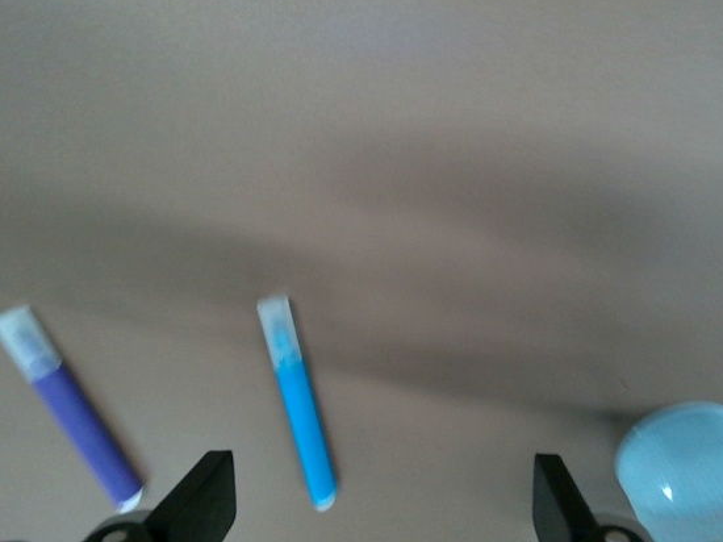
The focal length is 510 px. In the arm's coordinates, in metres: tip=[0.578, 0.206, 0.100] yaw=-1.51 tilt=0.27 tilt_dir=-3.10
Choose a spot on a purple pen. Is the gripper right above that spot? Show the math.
Purple pen: at (30, 350)
Going straight down, the gripper lands at: (401, 322)
Gap right in the picture ≈ -0.189 m
Gap up in the picture ≈ -0.012 m
Picture right, in the arm's axes = (cos(yaw), sin(yaw)) = (cos(-1.51), sin(-1.51)) = (0.061, -0.998)
Picture up, in the arm's axes = (-sin(yaw), cos(yaw)) = (0.998, 0.061)
Move = gap right × picture right + gap up × picture up = -0.189 × (0.061, -0.998) + (-0.012) × (0.998, 0.061) = (-0.024, 0.188) m
New position = tip + move = (0.578, 0.206) + (-0.024, 0.188) = (0.554, 0.394) m
Length of the move = √((-0.024)² + 0.188²) = 0.190 m
Lined up (within 0.02 m)? 0.190 ≥ 0.02, so no
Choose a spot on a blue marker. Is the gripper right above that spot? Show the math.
Blue marker: at (272, 311)
Going straight down, the gripper lands at: (401, 322)
Gap right in the picture ≈ -0.064 m
Gap up in the picture ≈ 0.009 m
Picture right, in the arm's axes = (cos(yaw), sin(yaw)) = (cos(-1.51), sin(-1.51)) = (0.061, -0.998)
Picture up, in the arm's axes = (-sin(yaw), cos(yaw)) = (0.998, 0.061)
Move = gap right × picture right + gap up × picture up = -0.064 × (0.061, -0.998) + 0.009 × (0.998, 0.061) = (0.005, 0.064) m
New position = tip + move = (0.578, 0.206) + (0.005, 0.064) = (0.583, 0.270) m
Length of the move = √(0.005² + 0.064²) = 0.064 m
Lined up (within 0.02 m)? 0.064 ≥ 0.02, so no
